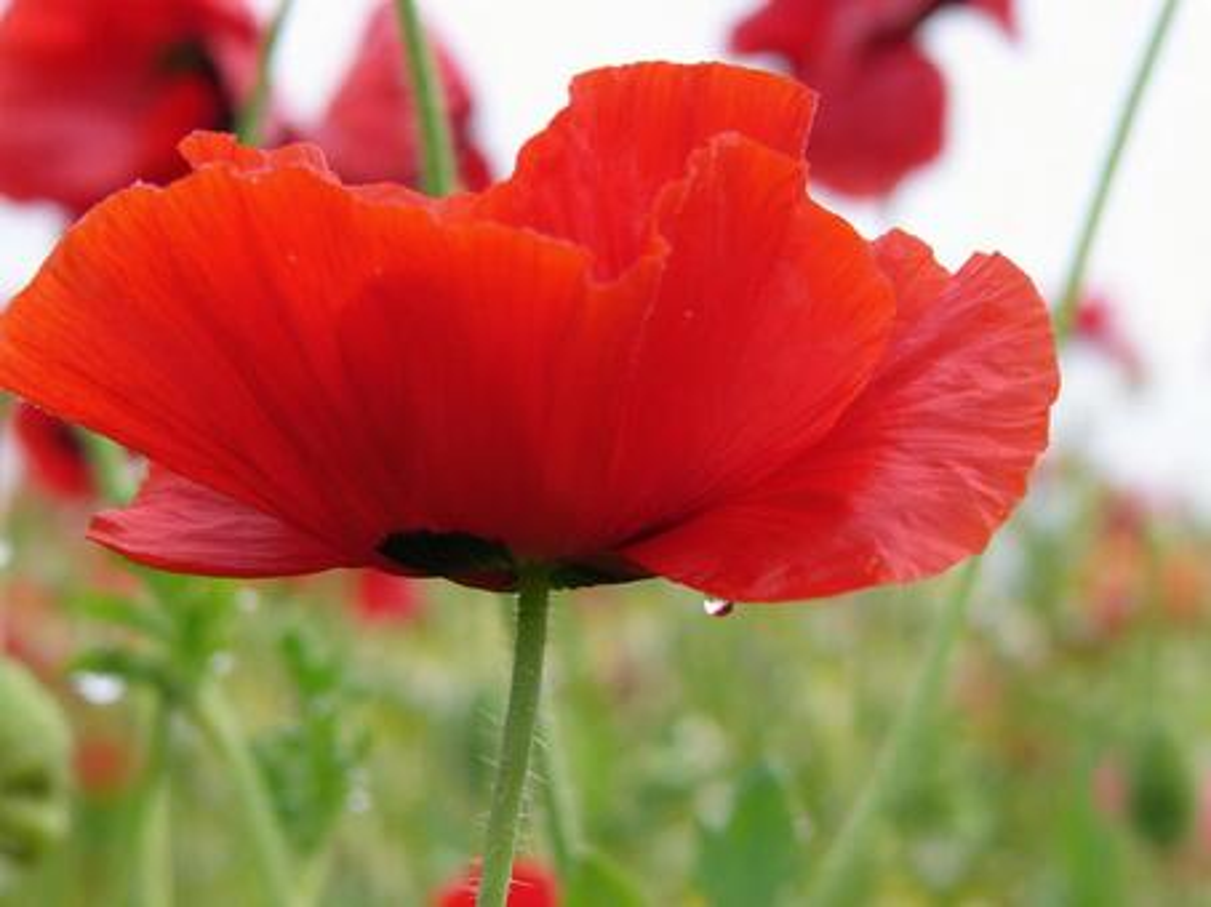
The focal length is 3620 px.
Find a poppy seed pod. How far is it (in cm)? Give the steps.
Pixel: (1161, 790)
Opposite edges: (1156, 729), (1166, 849)
Span in the image = √((1166 - 1156)² + (849 - 729)²) = 120 px
True span ≈ 2.0 cm
Distance from the camera = focal length × true span / span in the image = 3620 × 2.0 / 120 = 60.3 cm
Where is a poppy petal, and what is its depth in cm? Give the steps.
Pixel: (894, 452)
Opposite edges: (724, 596), (1044, 308)
Span in the image = √((1044 - 724)² + (596 - 308)²) = 431 px
True span ≈ 3.4 cm
Distance from the camera = focal length × true span / span in the image = 3620 × 3.4 / 431 = 28.6 cm
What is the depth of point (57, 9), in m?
0.504
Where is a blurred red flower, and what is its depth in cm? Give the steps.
Pixel: (52, 454)
Opposite edges: (20, 404), (84, 497)
Span in the image = √((84 - 20)² + (497 - 404)²) = 113 px
True span ≈ 1.9 cm
Distance from the camera = focal length × true span / span in the image = 3620 × 1.9 / 113 = 60.9 cm
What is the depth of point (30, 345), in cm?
27.9
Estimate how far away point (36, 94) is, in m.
0.507
